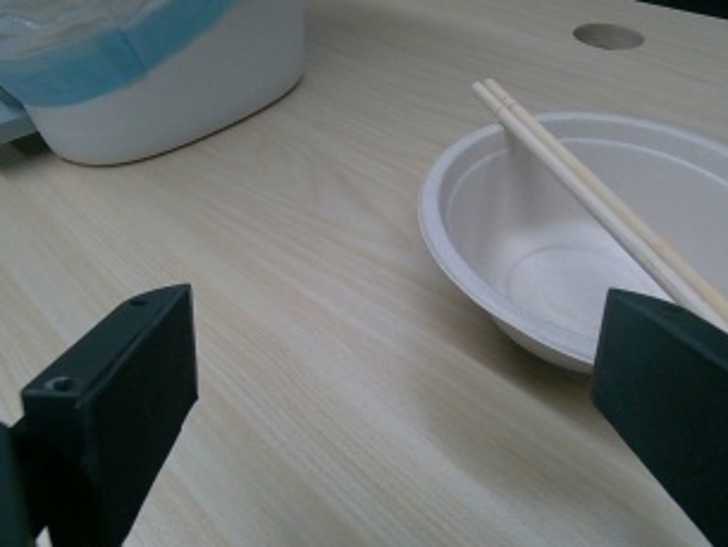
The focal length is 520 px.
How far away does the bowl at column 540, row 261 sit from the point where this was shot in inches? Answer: 8.9 inches
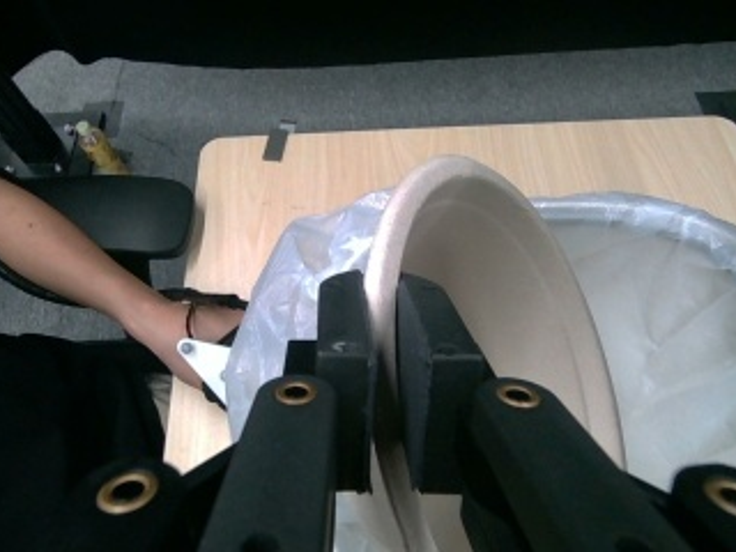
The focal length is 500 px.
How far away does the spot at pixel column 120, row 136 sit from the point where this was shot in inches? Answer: 54.1 inches
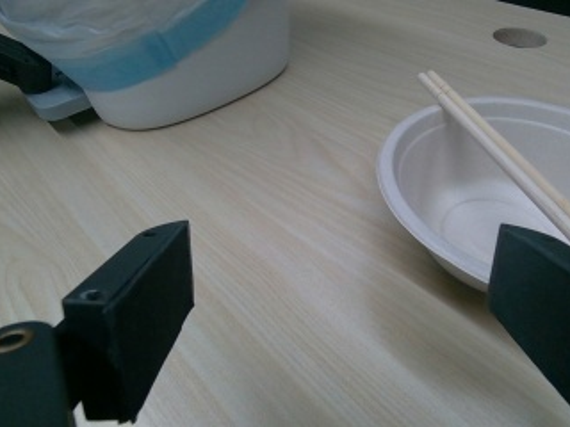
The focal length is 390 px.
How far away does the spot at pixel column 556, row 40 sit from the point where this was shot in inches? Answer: 14.1 inches
